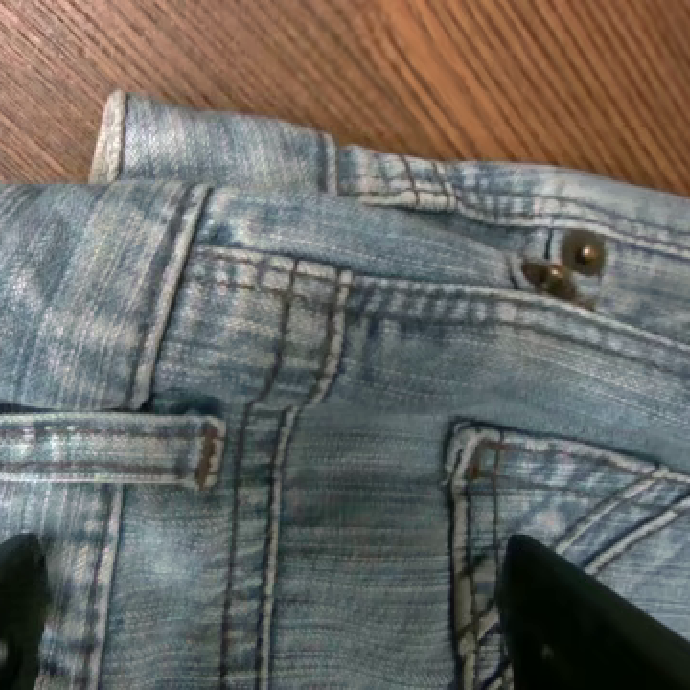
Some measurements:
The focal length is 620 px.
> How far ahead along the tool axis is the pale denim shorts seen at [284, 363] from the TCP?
Around 1.7 centimetres to go.
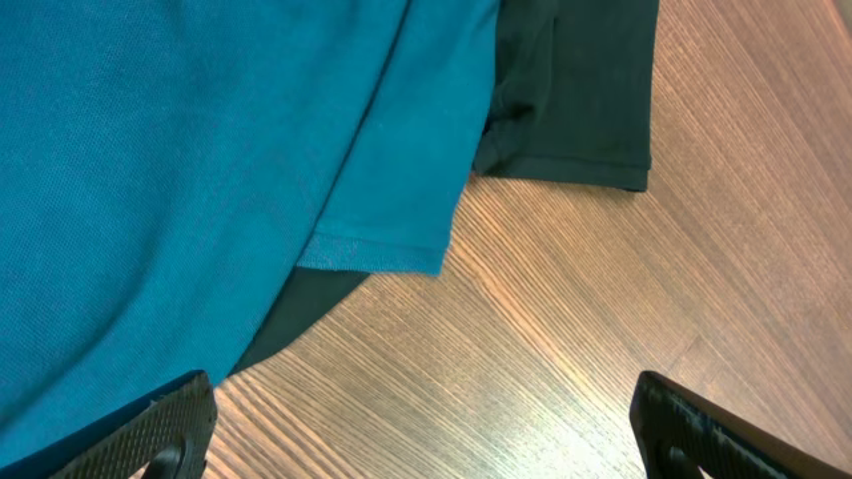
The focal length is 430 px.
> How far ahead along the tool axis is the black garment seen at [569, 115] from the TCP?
Around 20.0 centimetres to go.
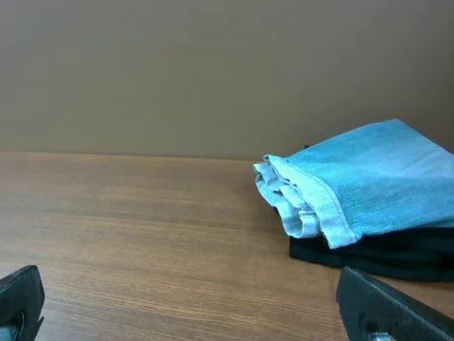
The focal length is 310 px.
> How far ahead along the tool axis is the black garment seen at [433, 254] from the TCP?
Around 19.4 centimetres to go.
